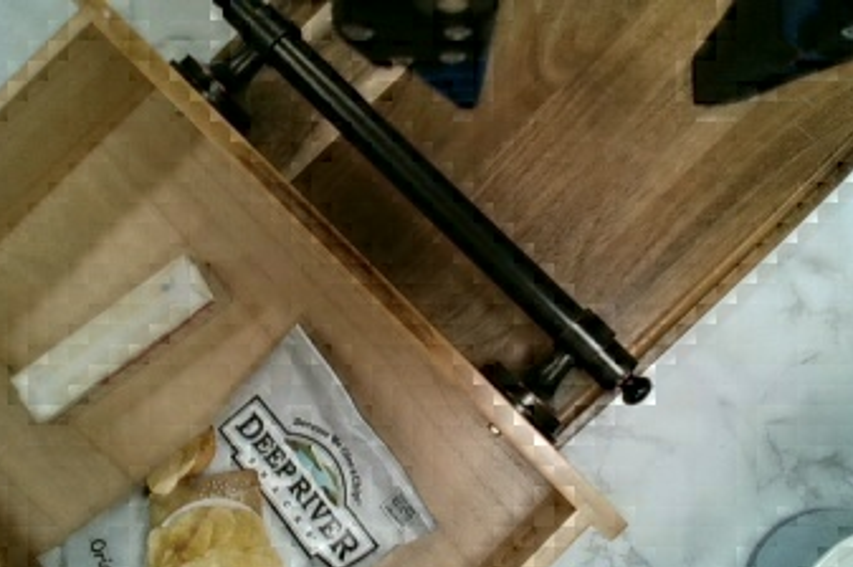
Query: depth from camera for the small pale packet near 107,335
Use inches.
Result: 16.3 in
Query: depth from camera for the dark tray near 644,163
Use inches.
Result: 17.8 in
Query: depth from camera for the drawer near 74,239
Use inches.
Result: 18.0 in
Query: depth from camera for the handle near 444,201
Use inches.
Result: 15.3 in
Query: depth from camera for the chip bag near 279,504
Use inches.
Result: 15.8 in
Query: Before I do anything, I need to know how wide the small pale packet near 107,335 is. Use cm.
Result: 3.0 cm
